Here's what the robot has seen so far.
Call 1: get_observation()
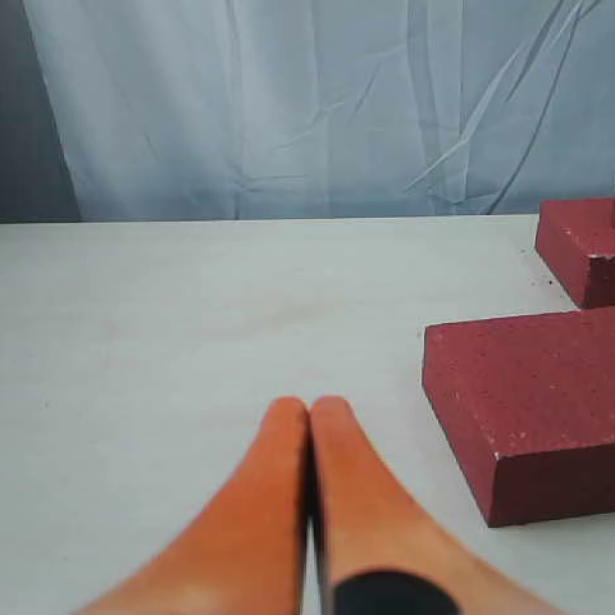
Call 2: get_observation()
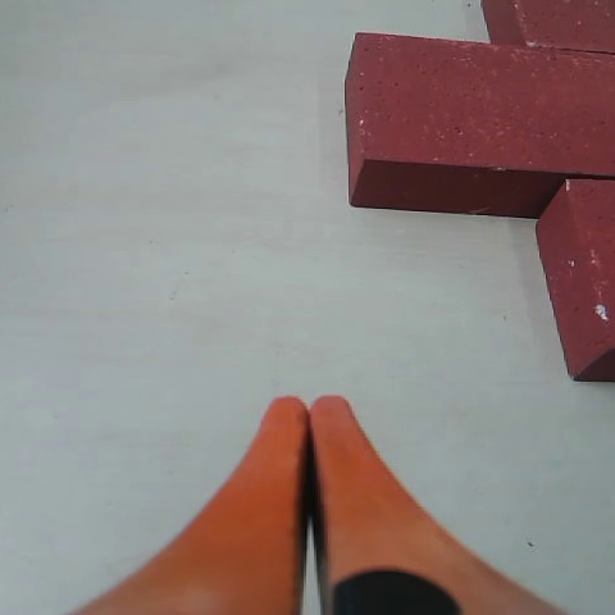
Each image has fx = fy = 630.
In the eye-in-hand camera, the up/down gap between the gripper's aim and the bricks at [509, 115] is 1.0 inches up.
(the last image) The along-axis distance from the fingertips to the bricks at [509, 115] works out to 13.2 inches.
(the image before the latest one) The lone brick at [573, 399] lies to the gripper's right.
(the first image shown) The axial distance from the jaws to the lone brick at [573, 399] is 7.6 inches.
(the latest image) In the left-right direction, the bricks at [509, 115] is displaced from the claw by 5.4 inches right.
